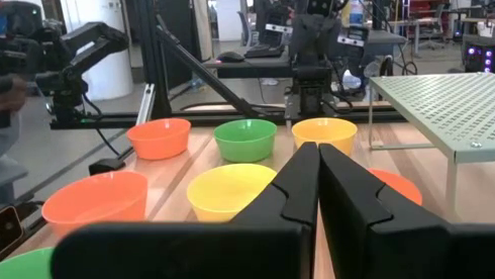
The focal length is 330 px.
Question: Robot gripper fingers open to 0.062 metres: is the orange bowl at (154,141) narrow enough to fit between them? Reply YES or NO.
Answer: NO

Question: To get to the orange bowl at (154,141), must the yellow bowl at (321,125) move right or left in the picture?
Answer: left

